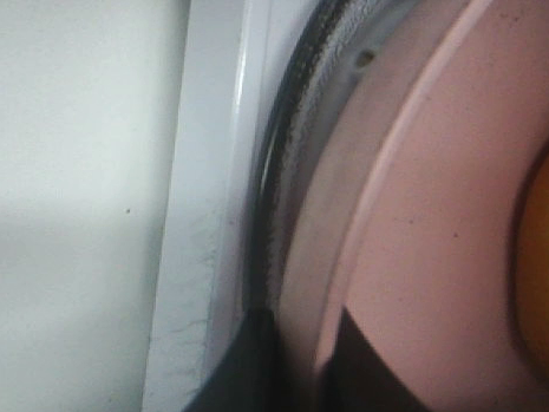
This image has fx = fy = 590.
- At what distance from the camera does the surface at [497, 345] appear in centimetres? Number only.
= 16.3
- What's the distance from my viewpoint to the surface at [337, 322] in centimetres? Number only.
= 9.4
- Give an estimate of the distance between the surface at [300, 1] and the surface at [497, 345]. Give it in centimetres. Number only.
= 10.8
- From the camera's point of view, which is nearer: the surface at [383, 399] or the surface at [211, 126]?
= surface at [383, 399]
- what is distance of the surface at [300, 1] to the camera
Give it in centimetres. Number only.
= 15.8
